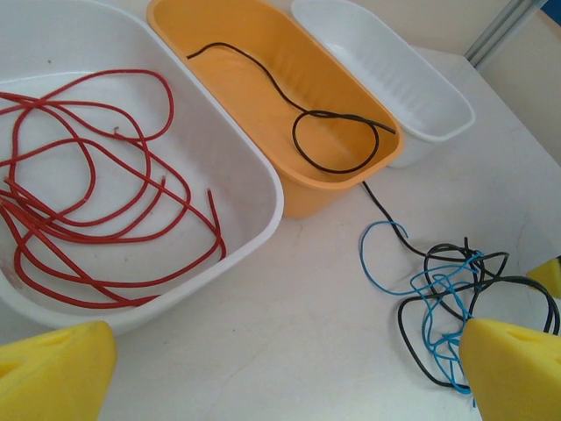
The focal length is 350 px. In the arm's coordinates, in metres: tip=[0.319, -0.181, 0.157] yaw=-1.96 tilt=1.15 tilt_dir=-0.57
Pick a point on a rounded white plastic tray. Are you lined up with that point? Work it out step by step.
Rounded white plastic tray: at (433, 113)
Going straight down, the gripper lands at: (193, 412)
Error right in the image ≈ 0.256 m
Error up in the image ≈ 0.356 m
Image right, in the arm's axes = (cos(yaw), sin(yaw)) = (cos(-1.96), sin(-1.96)) = (-0.379, -0.925)
Image up, in the arm's axes = (-sin(yaw), cos(yaw)) = (0.925, -0.379)
Move = error right × image right + error up × image up = 0.256 × (-0.379, -0.925) + 0.356 × (0.925, -0.379) = (0.232, -0.372) m
Target = tip + move = (0.319, -0.181) + (0.232, -0.372) = (0.551, -0.553) m
Length of the move = √(0.232² + (-0.372)²) = 0.438 m
Lined up (within 0.02 m)? 0.438 ≥ 0.02, so no
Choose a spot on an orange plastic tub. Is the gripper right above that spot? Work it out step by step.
Orange plastic tub: at (314, 81)
Going straight down, the gripper lands at: (193, 412)
Error right in the image ≈ 0.074 m
Error up in the image ≈ 0.316 m
Image right, in the arm's axes = (cos(yaw), sin(yaw)) = (cos(-1.96), sin(-1.96)) = (-0.379, -0.925)
Image up, in the arm's axes = (-sin(yaw), cos(yaw)) = (0.925, -0.379)
Move = error right × image right + error up × image up = 0.074 × (-0.379, -0.925) + 0.316 × (0.925, -0.379) = (0.264, -0.188) m
Target = tip + move = (0.319, -0.181) + (0.264, -0.188) = (0.583, -0.369) m
Length of the move = √(0.264² + (-0.188)²) = 0.324 m
Lined up (within 0.02 m)? 0.324 ≥ 0.02, so no
